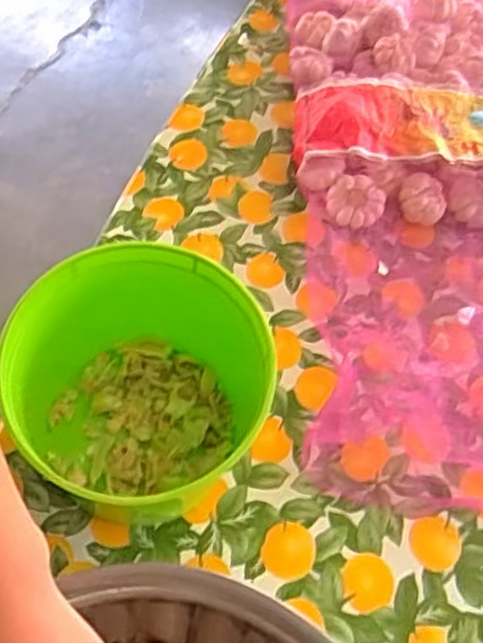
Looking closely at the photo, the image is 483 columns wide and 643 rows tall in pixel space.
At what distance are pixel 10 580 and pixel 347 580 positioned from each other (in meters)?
0.361

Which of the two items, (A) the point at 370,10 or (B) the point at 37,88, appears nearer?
(A) the point at 370,10

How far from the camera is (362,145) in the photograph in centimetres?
80.5

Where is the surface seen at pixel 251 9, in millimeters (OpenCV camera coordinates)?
(15, -451, 986)

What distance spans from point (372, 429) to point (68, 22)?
5.213 feet

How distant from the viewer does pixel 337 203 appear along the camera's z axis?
798 mm

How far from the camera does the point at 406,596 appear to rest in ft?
2.144

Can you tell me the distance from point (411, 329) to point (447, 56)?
391 mm

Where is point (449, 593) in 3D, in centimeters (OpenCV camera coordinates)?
(17.6, 22.9, 65.8)

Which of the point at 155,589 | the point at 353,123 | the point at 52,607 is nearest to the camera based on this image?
the point at 52,607

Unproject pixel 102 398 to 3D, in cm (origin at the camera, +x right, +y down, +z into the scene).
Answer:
(-13.3, 7.0, 68.5)

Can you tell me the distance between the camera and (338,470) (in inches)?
27.30

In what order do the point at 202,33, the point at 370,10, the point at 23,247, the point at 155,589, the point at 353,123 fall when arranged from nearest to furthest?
the point at 155,589
the point at 353,123
the point at 370,10
the point at 23,247
the point at 202,33

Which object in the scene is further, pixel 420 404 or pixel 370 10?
pixel 370 10

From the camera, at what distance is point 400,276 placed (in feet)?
2.601

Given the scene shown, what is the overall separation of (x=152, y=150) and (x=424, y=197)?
321 millimetres

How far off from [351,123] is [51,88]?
116.9 centimetres

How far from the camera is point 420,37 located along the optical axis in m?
0.907

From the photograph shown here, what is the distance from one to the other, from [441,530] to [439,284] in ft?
0.843

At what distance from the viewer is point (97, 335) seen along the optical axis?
0.693 m

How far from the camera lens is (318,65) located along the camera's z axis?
0.898 m

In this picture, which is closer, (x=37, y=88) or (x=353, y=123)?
(x=353, y=123)

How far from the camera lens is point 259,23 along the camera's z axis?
0.969 metres
